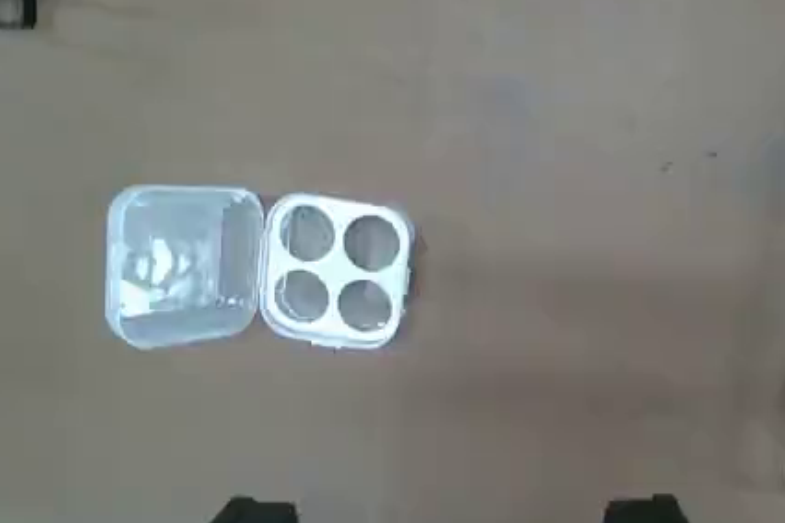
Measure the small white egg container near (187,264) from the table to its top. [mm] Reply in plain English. The small white egg container near (187,264) stands 118 millimetres high.
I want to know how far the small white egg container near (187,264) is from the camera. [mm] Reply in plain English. The depth of the small white egg container near (187,264) is 488 millimetres.
